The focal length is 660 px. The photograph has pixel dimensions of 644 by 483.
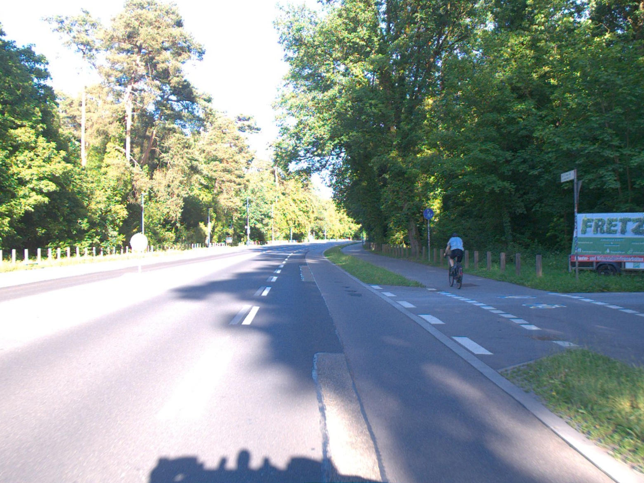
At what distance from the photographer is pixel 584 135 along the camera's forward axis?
79.7 feet

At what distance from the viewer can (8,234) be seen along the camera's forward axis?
3733 centimetres

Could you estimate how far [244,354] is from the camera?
8.97 meters

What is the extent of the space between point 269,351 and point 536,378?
349 cm

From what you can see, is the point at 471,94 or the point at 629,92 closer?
the point at 629,92

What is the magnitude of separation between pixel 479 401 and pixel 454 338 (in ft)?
12.8

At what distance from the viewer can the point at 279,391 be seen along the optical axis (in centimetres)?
677

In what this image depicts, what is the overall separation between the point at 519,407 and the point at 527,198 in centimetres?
2521

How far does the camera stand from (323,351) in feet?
29.8

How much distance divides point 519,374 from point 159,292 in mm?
12918

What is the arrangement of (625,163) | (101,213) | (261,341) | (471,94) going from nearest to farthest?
(261,341) < (625,163) < (471,94) < (101,213)

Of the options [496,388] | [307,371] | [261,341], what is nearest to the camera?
[496,388]

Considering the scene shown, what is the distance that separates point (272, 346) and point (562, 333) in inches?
197

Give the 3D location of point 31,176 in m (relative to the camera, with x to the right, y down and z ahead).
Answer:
(-16.61, -3.52, 37.94)

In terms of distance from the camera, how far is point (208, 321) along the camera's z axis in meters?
12.2

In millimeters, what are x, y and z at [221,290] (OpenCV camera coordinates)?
(-2951, 1377, 19603)

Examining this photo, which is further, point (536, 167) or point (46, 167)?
point (46, 167)

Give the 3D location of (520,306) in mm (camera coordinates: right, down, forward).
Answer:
(4411, 1381, 14769)

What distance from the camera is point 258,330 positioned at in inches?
434

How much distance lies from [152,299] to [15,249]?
28.6 meters

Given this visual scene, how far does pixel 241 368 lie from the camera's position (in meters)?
7.96

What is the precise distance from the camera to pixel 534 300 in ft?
52.9

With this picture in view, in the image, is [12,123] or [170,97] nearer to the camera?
[12,123]
